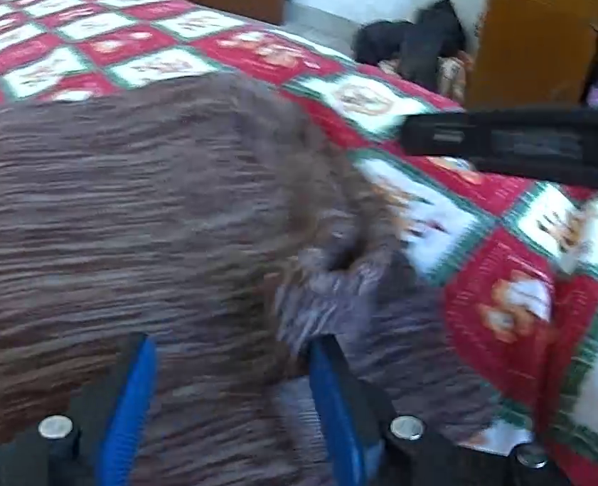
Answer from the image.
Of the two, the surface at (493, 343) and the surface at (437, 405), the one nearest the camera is the surface at (437, 405).
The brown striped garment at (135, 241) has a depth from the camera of 225 millimetres.
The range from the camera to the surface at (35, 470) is 57 millimetres.
